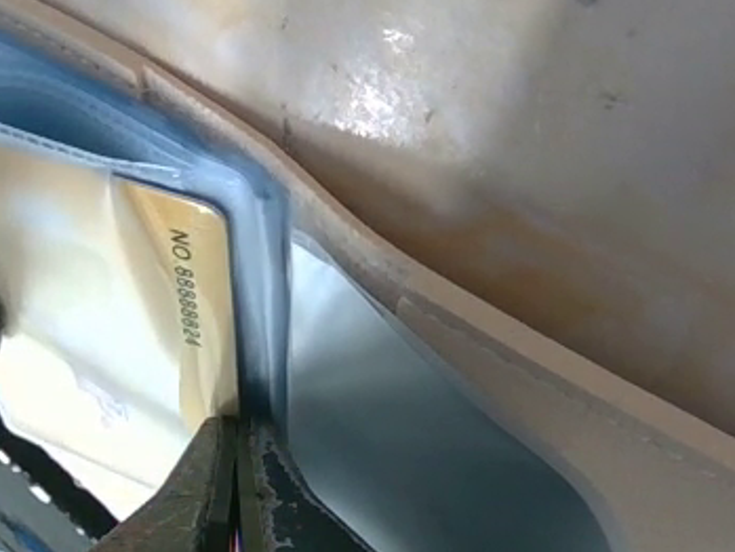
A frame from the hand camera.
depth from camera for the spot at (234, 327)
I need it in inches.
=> Roughly 4.7 in
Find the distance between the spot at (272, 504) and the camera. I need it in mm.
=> Roughly 101 mm
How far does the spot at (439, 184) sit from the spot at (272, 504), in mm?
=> Roughly 40 mm
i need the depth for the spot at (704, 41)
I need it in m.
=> Roughly 0.068 m
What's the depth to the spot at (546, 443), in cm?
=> Roughly 9.7 cm
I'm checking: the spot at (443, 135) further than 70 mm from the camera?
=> Yep
